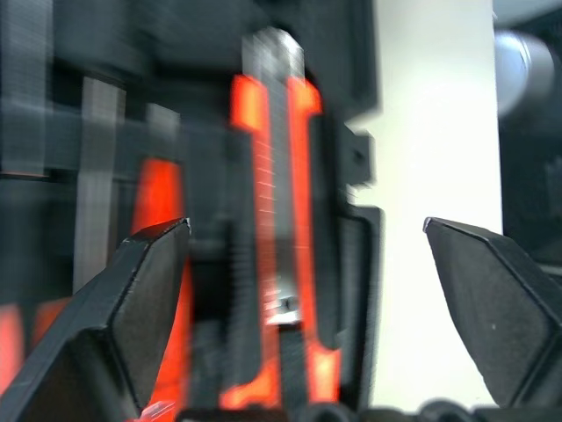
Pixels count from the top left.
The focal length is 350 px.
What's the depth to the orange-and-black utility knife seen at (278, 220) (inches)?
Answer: 4.8 in
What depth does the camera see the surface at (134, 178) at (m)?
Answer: 0.112 m
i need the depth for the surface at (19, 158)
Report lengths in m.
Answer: 0.104 m
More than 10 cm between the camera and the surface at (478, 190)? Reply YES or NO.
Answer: YES
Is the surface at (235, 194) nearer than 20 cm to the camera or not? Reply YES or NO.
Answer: YES
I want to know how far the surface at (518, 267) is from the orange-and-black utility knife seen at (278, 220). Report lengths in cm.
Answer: 7.2 cm
